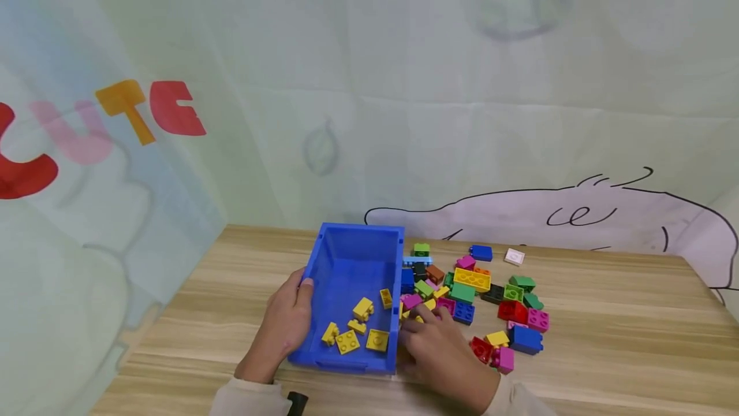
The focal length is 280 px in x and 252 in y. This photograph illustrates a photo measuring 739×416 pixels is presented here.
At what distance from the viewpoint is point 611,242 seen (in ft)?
1.893

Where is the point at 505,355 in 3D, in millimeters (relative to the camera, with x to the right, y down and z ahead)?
(187, 244, 422)

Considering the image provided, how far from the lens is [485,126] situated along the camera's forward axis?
0.428 m

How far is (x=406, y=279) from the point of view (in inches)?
20.41

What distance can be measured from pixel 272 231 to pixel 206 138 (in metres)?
0.253

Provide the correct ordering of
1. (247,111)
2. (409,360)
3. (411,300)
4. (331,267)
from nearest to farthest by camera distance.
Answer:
1. (409,360)
2. (247,111)
3. (411,300)
4. (331,267)

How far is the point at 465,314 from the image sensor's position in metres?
0.479

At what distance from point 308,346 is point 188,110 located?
46.5 cm

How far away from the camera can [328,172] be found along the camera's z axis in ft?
1.694

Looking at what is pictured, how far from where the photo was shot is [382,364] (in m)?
0.386

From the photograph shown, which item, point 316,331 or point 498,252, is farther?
point 498,252

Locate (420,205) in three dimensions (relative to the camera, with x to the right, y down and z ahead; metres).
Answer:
(0.078, -0.005, 0.550)

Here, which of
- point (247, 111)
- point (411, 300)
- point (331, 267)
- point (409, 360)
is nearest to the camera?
point (409, 360)

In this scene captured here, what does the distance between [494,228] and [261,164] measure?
0.477m

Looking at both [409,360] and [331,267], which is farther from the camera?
[331,267]

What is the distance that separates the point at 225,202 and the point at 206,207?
3.7cm

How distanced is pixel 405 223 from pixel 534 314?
11.39 inches

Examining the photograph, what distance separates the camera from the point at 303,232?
64.8 centimetres

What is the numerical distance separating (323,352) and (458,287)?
0.255 metres

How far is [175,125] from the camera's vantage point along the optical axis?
0.460m

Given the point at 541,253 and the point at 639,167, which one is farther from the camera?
the point at 541,253

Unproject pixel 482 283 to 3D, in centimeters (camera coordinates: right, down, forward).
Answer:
(18.5, 15.2, 51.4)

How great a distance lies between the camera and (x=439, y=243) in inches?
24.45
